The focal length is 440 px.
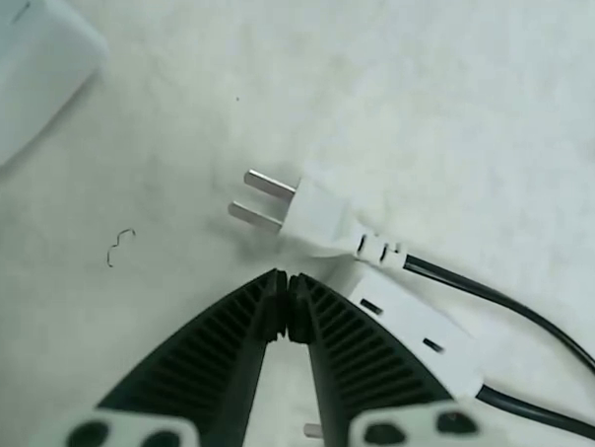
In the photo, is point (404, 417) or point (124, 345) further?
point (124, 345)

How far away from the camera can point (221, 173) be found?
14.5 centimetres

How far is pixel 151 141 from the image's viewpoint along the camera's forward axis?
0.144 metres

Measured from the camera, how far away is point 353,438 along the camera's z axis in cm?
7.1

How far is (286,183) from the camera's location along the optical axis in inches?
5.72

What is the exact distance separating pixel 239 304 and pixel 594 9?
14.8cm

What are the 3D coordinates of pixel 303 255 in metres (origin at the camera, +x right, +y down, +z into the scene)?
(0.002, 0.010, 0.147)

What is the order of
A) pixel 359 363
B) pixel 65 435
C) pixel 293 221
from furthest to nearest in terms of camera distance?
1. pixel 293 221
2. pixel 359 363
3. pixel 65 435

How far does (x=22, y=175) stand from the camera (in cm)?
14.4

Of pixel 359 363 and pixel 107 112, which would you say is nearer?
pixel 359 363

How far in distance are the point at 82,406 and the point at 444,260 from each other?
5.05 inches

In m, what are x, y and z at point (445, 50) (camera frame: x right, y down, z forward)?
(0.048, -0.056, 0.143)

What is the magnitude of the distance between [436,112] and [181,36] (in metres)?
0.085

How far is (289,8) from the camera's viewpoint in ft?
0.467

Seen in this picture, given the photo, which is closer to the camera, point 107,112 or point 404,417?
point 404,417

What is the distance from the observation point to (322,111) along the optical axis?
14.4cm

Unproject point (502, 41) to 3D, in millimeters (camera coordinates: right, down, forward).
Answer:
(67, -59, 143)

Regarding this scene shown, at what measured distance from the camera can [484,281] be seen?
5.81 inches

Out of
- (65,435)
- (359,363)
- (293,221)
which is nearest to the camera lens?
(65,435)

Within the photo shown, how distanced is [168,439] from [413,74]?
0.408 ft

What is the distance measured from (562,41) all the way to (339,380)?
132 millimetres

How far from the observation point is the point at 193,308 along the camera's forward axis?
147mm

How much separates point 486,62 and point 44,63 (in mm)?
134
